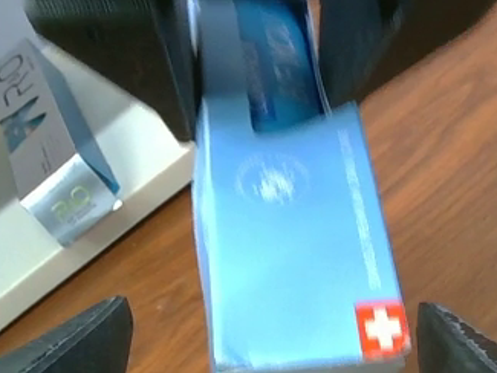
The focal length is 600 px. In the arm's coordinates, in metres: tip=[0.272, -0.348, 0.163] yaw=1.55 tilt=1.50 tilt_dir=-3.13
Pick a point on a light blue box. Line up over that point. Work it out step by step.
Light blue box: at (292, 246)
Spot straight below the gripper: (272, 320)
Offset right in the picture ≈ 0.019 m
Offset up in the picture ≈ -0.002 m
Picture right, in the arm's axes = (cos(yaw), sin(yaw)) = (cos(1.55), sin(1.55)) = (0.021, 1.000)
Picture up, in the arm's axes = (-sin(yaw), cos(yaw)) = (-1.000, 0.021)
Move = offset right * picture right + offset up * picture up = 0.019 * (0.021, 1.000) + (-0.002) * (-1.000, 0.021) = (0.002, 0.019) m
Target = tip + move = (0.272, -0.348) + (0.002, 0.019) = (0.274, -0.329) m
Distance to move = sqrt(0.002^2 + 0.019^2) = 0.019 m
Already lined up (within 0.02 m)? 0.019 < 0.02, so yes
